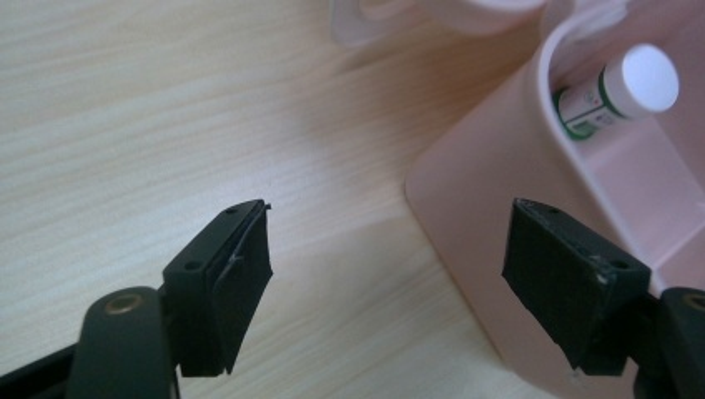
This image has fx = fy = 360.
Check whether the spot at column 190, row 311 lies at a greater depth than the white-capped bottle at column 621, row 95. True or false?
false

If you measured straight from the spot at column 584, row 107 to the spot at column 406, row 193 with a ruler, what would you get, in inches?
Somewhere around 4.9 inches.

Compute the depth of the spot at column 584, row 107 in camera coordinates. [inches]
Roughly 8.8 inches.

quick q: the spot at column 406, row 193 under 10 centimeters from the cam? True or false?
false

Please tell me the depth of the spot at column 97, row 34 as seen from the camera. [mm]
The depth is 196 millimeters.

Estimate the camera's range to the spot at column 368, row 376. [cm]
Close to 19.5 centimeters.

